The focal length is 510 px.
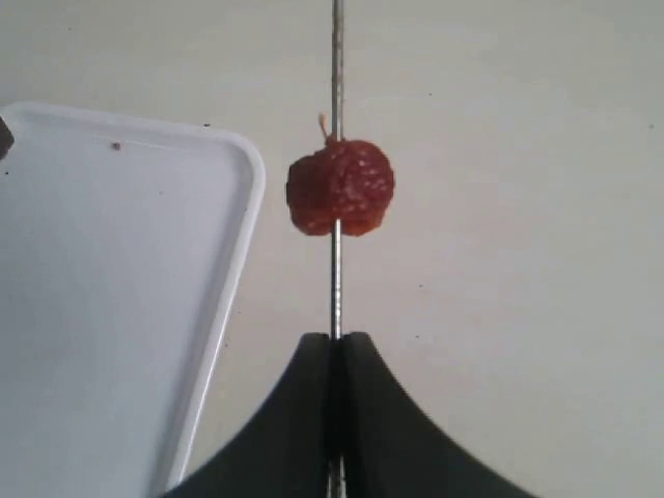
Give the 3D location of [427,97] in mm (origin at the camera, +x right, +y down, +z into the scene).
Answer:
(52, -71, 274)

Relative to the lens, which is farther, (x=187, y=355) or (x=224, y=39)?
(x=224, y=39)

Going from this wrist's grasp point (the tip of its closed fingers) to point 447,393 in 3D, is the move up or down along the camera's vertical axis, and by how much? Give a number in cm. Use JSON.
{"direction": "down", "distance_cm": 3.9}

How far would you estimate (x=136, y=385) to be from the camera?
25.8 centimetres

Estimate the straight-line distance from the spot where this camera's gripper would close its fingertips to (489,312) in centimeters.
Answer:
13.5

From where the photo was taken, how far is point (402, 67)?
28.3 cm

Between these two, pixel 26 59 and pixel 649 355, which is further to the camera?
pixel 26 59

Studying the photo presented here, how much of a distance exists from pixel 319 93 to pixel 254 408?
0.170m

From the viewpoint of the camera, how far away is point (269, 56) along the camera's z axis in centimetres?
30.3

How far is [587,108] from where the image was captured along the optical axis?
0.254 m

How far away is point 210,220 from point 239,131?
0.055 metres

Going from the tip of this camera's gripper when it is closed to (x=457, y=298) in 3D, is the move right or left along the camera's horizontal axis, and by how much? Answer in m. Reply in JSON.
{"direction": "right", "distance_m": 0.058}

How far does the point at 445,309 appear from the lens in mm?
240

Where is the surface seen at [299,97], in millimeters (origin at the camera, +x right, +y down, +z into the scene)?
(-17, -75, 291)

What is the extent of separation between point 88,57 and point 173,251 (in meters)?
0.152

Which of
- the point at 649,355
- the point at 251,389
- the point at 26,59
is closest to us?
the point at 649,355

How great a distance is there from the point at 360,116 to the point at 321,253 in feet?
0.260

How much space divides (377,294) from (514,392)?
0.073 m

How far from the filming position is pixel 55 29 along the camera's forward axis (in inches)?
13.58

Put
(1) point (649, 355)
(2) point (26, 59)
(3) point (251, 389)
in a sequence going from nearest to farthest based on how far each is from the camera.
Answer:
(1) point (649, 355) → (3) point (251, 389) → (2) point (26, 59)

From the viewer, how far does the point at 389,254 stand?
253mm

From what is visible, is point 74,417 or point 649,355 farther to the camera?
point 74,417

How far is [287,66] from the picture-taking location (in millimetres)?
298

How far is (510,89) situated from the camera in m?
0.266

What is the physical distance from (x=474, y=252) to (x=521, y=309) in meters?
0.033

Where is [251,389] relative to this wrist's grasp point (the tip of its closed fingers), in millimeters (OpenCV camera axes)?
(-39, 43, 127)

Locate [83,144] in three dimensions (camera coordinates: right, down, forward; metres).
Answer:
(-0.148, -0.051, 0.309)
